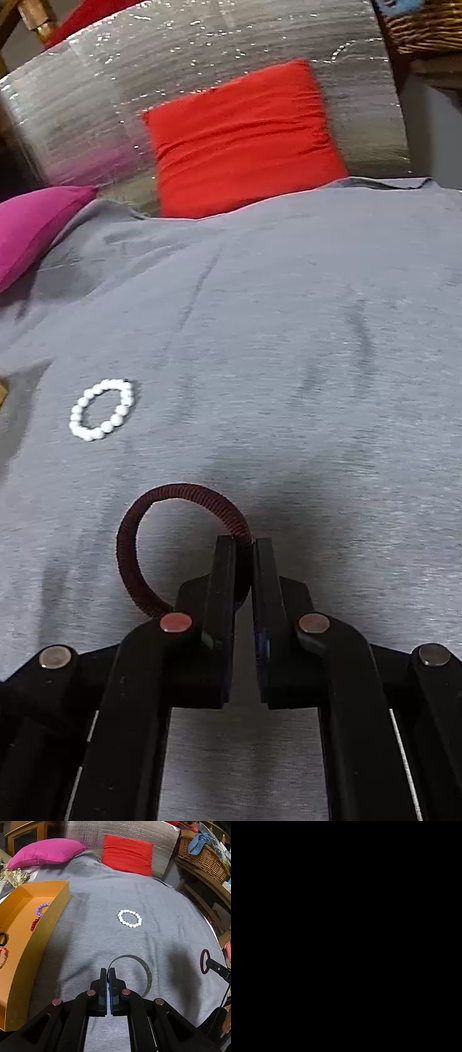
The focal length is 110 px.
The distance from the camera to the red pillow seen at x=127, y=854 exceeds that to the orange box seen at x=34, y=963 by 0.509 meters.
Looking through the camera, the surface at x=116, y=928 is about 0.262 meters away.
Of the surface at x=192, y=934 and the surface at x=59, y=876, the lower depth value goes to the surface at x=192, y=934.
Straight-line distance, the surface at x=138, y=995 to the red pillow seen at x=127, y=854: 0.889 meters.
The orange box seen at x=34, y=963 and the surface at x=59, y=876 sit about 0.442 meters from each other.
The surface at x=98, y=1020 has a depth from the camera of 0.137 meters.
The picture puts the surface at x=124, y=930 at a depth of 0.262 meters.
The surface at x=138, y=995 is at a depth of 0.071 meters.
